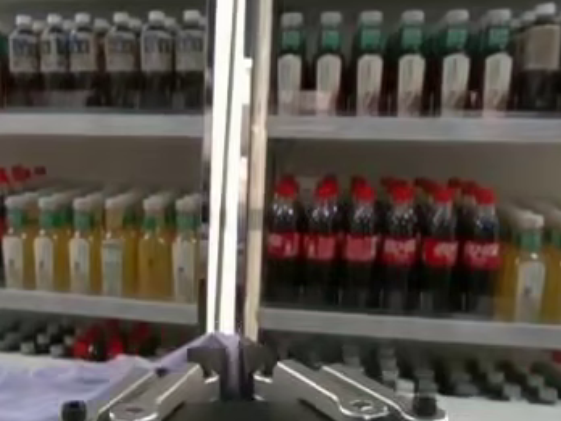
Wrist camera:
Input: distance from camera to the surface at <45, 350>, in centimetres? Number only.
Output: 111.5
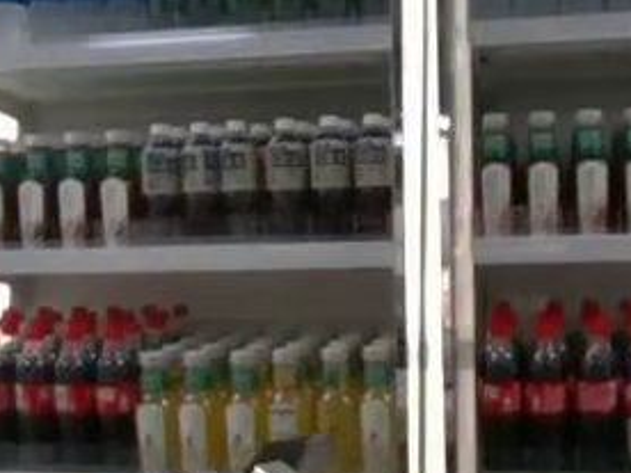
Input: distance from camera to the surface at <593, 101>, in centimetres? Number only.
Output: 135.4
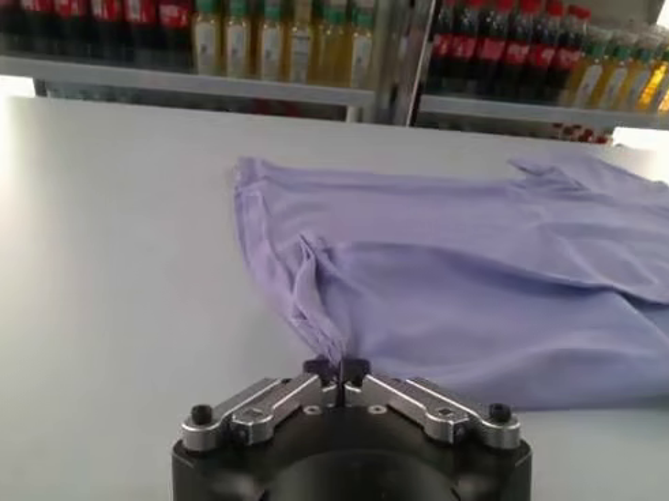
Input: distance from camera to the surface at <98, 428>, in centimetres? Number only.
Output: 19.7
